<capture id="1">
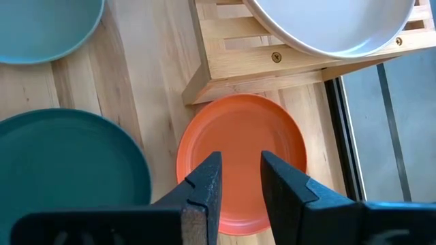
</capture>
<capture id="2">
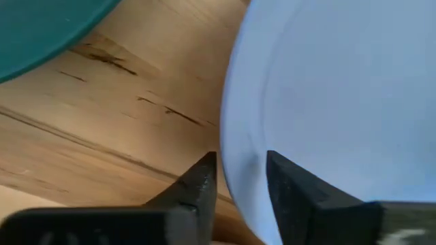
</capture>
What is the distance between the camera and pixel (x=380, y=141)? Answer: 12.6 centimeters
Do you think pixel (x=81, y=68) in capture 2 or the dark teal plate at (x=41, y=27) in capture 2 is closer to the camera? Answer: The dark teal plate at (x=41, y=27) in capture 2
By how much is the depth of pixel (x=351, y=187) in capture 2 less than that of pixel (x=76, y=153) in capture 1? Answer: 13.4 centimeters
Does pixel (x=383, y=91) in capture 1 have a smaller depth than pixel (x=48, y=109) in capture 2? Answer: No
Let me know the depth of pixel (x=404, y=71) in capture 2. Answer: 11.3 centimeters
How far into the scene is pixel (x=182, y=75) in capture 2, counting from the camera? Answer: 10.2 centimeters
